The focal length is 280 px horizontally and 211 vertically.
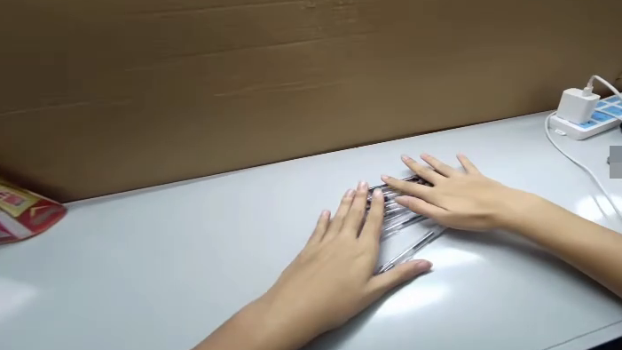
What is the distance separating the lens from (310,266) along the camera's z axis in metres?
0.282

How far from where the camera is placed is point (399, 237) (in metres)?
0.316

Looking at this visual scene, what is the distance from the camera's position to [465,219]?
261 millimetres

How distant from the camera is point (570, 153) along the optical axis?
12.40 inches

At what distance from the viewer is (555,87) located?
0.350 m
